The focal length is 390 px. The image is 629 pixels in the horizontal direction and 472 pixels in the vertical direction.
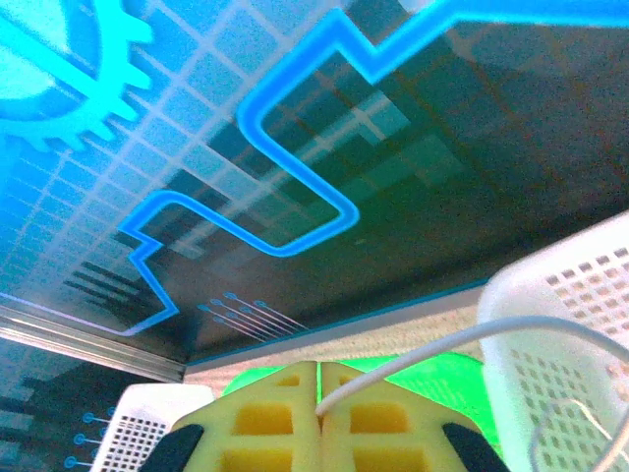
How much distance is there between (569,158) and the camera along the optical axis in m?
0.274

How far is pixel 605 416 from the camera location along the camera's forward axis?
0.860ft

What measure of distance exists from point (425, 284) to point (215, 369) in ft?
1.595

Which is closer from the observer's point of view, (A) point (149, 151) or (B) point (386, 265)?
(A) point (149, 151)

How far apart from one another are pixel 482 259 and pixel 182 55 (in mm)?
320

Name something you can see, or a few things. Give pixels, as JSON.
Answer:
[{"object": "whitish cable", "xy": [432, 346]}]

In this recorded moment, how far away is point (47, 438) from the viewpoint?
671mm

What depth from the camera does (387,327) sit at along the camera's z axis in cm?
46.7

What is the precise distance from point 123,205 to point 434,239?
1.022 feet

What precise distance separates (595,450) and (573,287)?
102mm

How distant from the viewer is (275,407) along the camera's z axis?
2.81 inches

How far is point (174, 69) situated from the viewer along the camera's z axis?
255 millimetres

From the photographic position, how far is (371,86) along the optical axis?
247 millimetres

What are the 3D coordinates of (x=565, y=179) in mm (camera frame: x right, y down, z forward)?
(189, -46, 289)

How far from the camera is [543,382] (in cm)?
25.1

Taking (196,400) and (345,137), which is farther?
(196,400)

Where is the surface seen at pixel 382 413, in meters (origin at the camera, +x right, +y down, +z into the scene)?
(0.012, 0.032, 0.072)

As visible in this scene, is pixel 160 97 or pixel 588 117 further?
pixel 160 97
